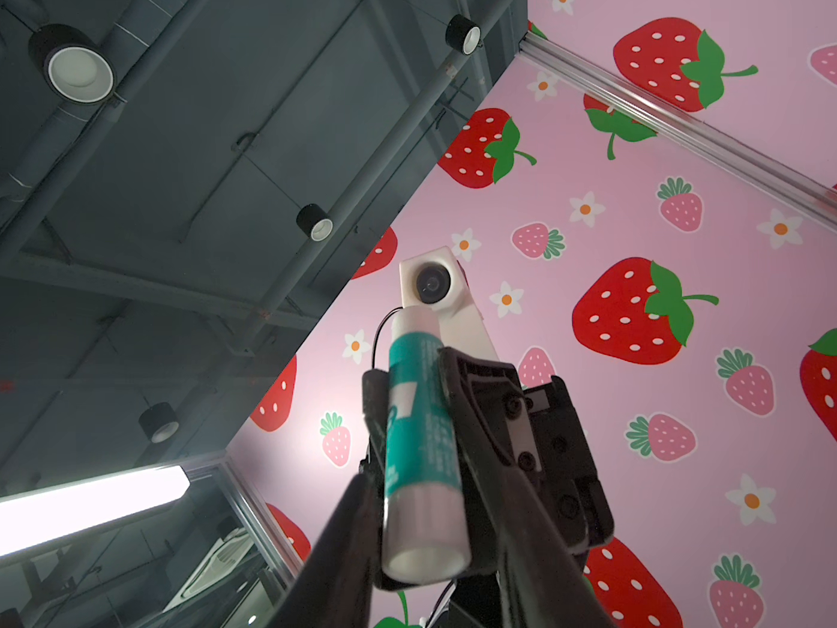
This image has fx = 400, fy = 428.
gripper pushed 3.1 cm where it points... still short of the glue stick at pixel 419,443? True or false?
False
